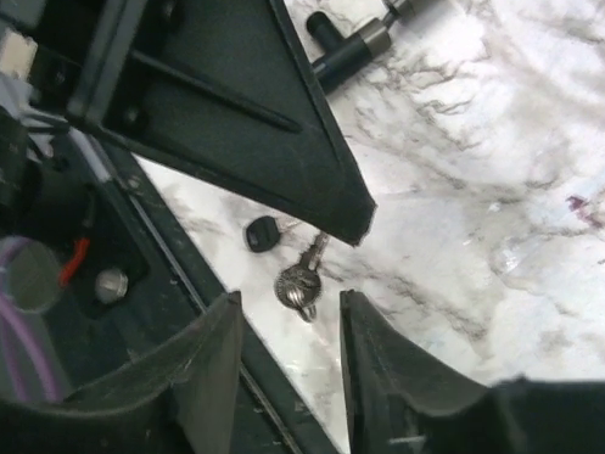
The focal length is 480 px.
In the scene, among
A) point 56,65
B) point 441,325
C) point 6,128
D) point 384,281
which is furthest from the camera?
point 6,128

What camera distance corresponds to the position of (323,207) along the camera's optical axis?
141 millimetres

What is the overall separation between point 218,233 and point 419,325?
172mm

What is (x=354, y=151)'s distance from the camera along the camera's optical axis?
0.35 meters

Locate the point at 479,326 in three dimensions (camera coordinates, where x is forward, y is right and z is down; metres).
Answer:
(0.282, 0.106, 0.060)

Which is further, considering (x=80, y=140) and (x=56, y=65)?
(x=80, y=140)

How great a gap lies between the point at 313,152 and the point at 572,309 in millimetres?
207

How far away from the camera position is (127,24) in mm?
120

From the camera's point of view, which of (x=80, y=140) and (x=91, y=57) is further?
(x=80, y=140)

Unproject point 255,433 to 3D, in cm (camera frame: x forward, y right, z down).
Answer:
(32.2, -3.2, 14.1)

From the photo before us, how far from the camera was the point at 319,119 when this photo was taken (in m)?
0.14

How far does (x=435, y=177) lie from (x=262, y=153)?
0.21m

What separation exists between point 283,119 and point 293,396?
9.14 inches

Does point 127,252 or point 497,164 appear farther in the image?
point 127,252

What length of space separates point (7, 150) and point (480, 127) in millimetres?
326

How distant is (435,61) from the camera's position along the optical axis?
0.34 metres

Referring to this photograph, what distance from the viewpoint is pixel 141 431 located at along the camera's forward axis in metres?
0.06

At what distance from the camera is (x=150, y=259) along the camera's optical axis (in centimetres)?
39.9

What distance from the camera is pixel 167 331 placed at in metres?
0.37

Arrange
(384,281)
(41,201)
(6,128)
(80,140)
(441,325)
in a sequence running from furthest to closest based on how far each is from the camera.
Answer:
(80,140) → (41,201) → (6,128) → (384,281) → (441,325)

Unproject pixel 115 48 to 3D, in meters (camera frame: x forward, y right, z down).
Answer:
(0.121, -0.047, -0.045)

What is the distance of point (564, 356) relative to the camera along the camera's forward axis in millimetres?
259

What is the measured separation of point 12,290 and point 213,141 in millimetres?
411
